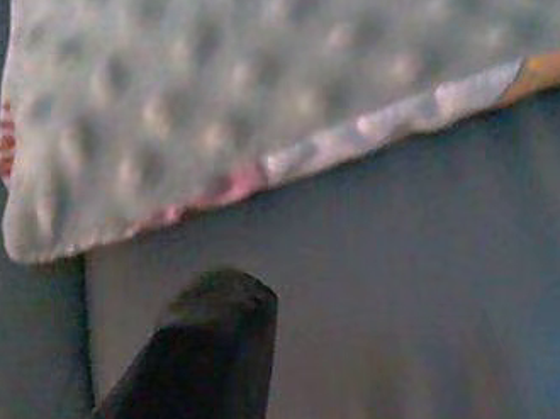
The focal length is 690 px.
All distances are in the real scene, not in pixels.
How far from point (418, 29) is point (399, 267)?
0.066 m

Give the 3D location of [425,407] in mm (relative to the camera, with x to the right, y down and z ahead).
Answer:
(40, 54, 183)

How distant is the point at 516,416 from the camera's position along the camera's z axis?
0.175 m

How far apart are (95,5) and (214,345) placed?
0.168 metres

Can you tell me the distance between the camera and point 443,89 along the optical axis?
175 mm

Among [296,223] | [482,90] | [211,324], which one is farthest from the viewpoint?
[296,223]

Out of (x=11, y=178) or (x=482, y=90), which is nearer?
(x=482, y=90)

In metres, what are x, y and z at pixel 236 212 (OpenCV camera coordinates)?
(-0.013, 0.001, 0.220)

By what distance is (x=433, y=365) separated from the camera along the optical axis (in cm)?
18.5

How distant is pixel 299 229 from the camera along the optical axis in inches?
8.32

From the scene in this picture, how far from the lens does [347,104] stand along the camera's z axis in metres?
0.183

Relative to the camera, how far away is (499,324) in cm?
18.3

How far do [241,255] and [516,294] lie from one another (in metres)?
0.083

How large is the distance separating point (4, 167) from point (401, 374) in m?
0.145

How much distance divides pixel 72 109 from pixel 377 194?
0.301ft

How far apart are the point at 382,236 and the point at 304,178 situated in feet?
0.106

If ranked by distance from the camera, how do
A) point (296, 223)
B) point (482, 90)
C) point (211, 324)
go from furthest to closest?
point (296, 223) → point (482, 90) → point (211, 324)

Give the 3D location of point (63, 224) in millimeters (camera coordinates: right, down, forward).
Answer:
(-63, 5, 217)

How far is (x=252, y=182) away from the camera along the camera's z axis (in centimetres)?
19.7

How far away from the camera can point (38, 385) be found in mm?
224

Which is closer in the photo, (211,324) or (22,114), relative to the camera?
(211,324)

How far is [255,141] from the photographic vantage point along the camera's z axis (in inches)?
7.56
